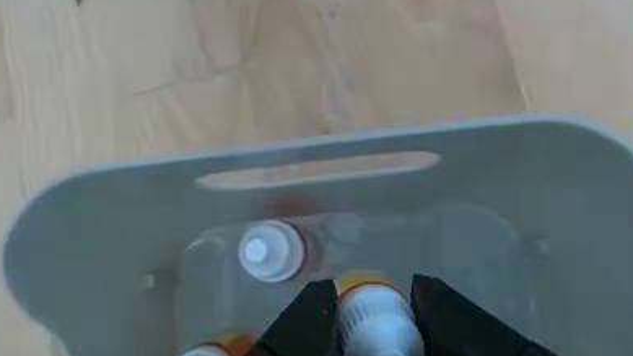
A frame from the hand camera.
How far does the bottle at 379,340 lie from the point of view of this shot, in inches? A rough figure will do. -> about 3 in
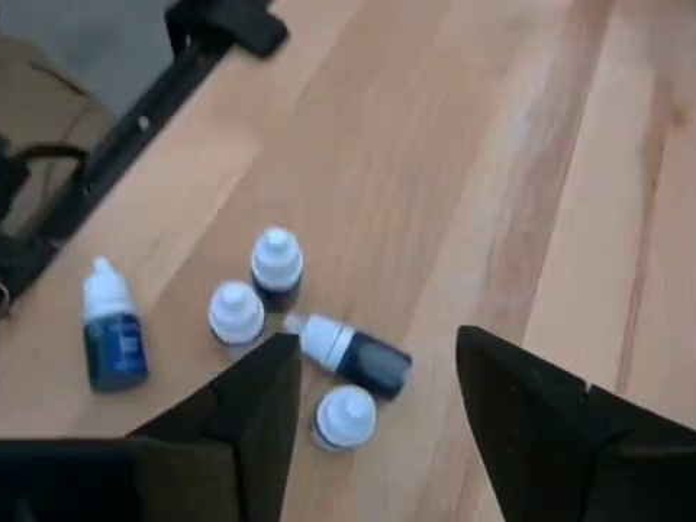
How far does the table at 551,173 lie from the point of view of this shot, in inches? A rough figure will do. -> about 9 in
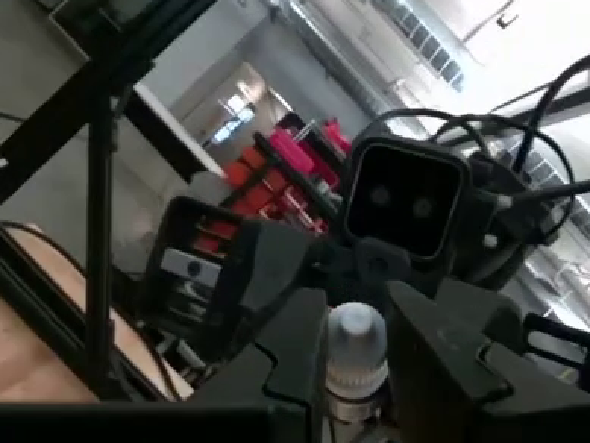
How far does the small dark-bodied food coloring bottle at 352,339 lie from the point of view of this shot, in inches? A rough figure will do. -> about 4 in
